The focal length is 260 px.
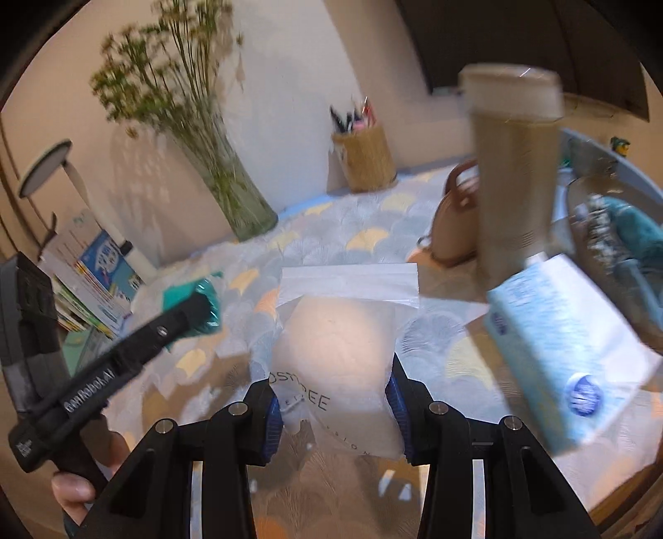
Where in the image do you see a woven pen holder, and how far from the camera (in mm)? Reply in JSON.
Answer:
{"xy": [365, 157], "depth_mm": 367}

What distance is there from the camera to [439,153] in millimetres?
442

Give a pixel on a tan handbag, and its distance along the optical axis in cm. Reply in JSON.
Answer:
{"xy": [453, 219], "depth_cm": 21.8}

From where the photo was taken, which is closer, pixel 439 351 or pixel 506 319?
pixel 506 319

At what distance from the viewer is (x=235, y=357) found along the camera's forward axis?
0.274 metres

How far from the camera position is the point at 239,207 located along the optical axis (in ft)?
1.463

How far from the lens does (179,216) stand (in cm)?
49.4

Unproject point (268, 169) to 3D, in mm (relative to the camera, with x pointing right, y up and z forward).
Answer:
(-130, 246, 450)

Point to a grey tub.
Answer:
(613,165)

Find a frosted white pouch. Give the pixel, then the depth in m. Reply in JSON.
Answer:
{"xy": [340, 339], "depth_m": 0.103}

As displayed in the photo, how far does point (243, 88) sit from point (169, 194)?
0.925 ft

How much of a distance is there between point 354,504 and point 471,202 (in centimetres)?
27.3

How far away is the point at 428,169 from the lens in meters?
0.435

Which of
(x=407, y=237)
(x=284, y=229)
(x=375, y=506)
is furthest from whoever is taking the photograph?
(x=284, y=229)

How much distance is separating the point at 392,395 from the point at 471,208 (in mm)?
199

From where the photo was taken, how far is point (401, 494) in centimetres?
13.3

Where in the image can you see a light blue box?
[568, 356]

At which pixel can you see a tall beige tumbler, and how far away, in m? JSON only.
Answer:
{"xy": [514, 174], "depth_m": 0.118}

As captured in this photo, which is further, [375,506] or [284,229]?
[284,229]

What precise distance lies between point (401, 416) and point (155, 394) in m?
0.352

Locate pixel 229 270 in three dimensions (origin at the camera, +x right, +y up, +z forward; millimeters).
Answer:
(-179, 40, 410)

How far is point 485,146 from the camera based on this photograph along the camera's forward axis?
0.126 m

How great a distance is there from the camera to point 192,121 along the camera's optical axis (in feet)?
0.969
